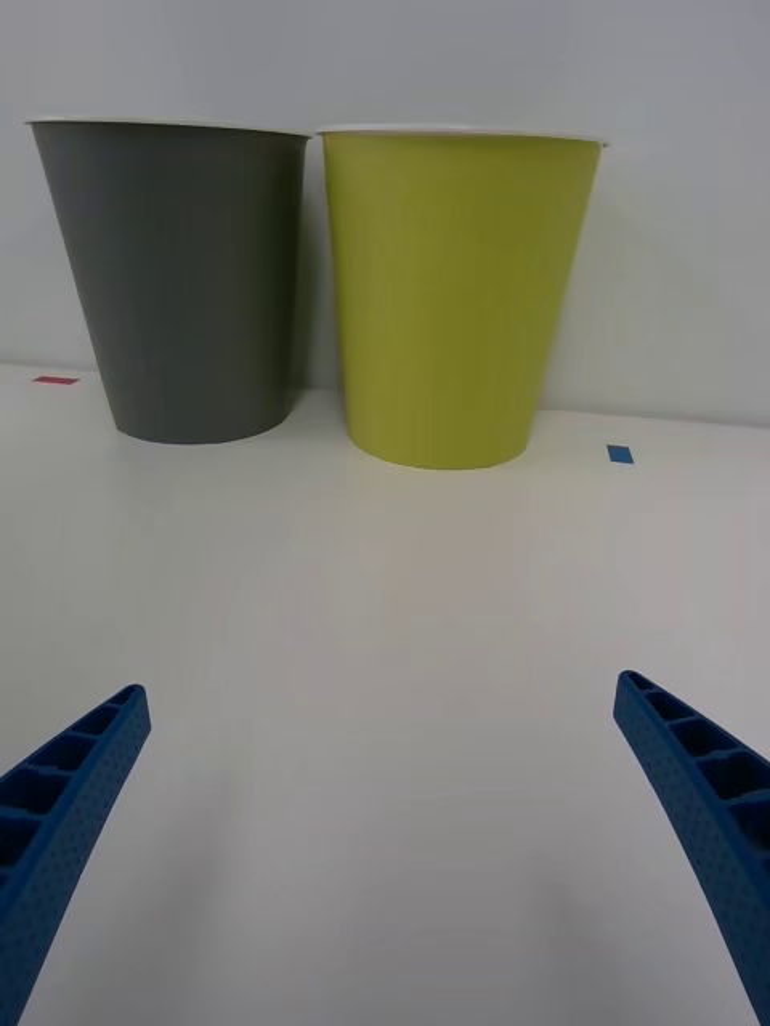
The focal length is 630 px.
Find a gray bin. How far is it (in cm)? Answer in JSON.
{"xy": [185, 273], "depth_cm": 45.0}
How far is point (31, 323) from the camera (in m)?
0.688
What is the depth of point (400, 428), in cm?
48.7
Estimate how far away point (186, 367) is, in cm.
48.8
